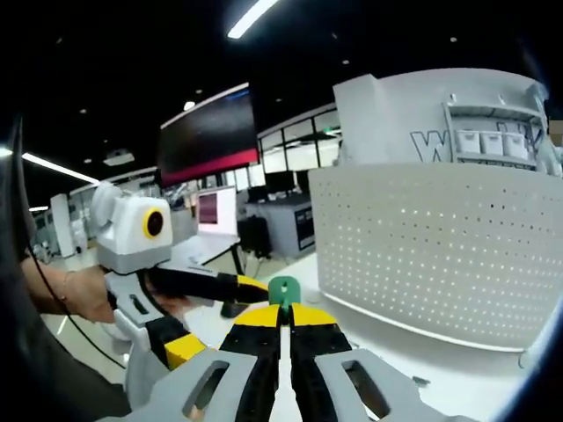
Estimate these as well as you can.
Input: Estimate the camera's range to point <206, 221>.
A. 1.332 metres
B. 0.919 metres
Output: B.
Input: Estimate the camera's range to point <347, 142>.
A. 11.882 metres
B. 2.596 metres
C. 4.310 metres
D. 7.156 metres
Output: B.
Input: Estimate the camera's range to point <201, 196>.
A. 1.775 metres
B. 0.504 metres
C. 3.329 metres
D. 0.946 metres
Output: D.
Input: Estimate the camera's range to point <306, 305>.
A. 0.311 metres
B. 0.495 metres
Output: B.
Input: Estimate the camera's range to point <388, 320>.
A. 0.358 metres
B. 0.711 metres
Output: A.
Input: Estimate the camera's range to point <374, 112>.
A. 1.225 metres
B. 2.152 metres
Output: B.
